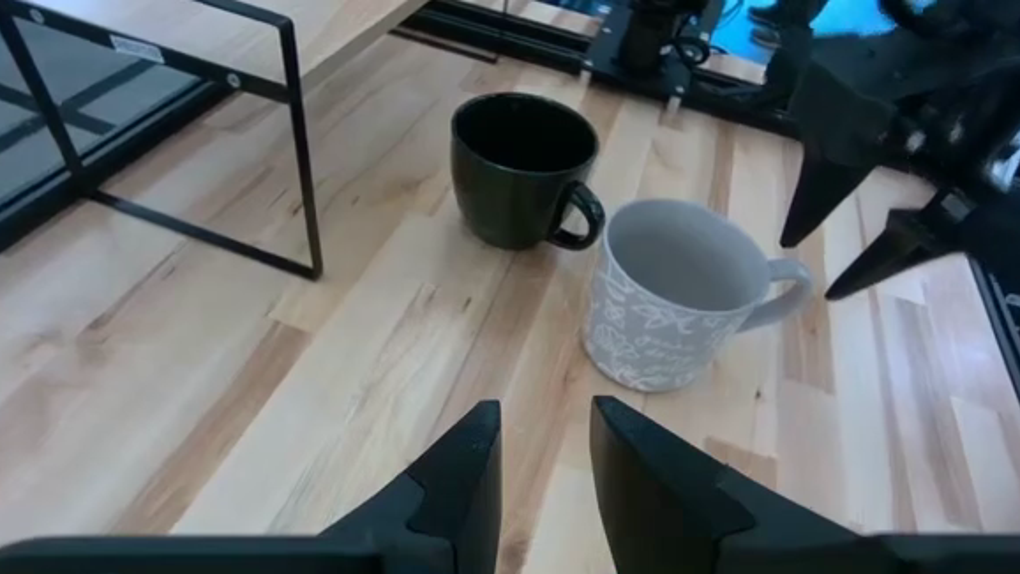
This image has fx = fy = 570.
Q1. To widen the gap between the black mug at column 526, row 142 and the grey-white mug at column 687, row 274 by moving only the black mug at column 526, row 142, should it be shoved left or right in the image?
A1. Left

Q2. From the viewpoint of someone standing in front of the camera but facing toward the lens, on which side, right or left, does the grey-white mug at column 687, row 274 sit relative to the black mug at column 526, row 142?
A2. Left

